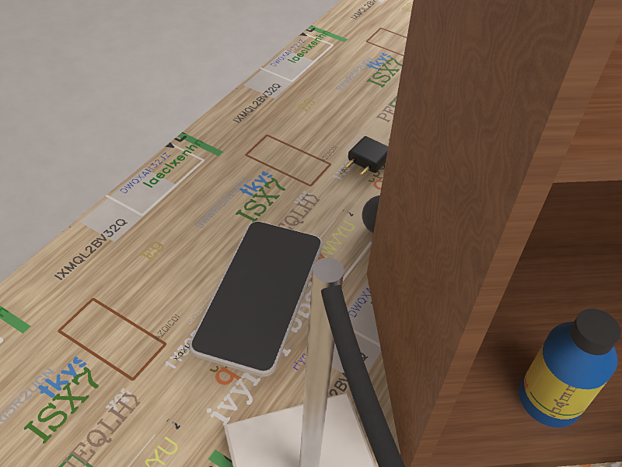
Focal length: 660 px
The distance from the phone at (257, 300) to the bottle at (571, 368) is 0.267 metres.
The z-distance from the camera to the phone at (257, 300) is 0.591 metres.
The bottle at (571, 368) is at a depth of 0.463 metres.
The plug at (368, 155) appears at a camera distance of 0.713 metres.
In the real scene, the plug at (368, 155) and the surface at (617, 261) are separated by 0.271 metres, point to point.
